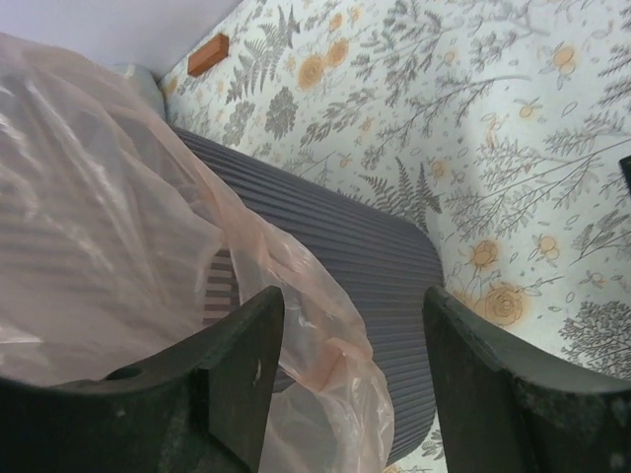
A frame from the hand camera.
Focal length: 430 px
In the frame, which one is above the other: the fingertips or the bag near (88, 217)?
the bag near (88, 217)

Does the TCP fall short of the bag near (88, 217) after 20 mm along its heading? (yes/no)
no

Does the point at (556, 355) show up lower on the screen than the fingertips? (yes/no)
yes

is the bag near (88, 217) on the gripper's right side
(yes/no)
no

